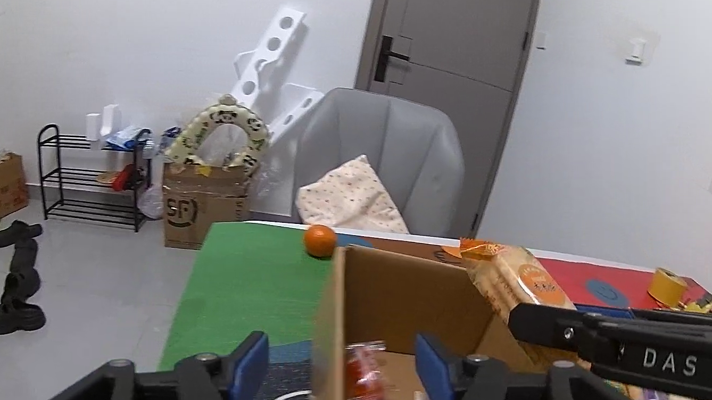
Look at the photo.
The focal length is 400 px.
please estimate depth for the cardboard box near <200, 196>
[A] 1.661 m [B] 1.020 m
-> A
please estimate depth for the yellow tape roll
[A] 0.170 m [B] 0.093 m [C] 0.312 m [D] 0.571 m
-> D
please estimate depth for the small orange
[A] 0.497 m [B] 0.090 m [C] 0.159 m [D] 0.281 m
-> A
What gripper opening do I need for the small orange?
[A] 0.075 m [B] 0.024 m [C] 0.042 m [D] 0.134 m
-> C
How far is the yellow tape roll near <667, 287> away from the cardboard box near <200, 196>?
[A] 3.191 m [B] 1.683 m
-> B
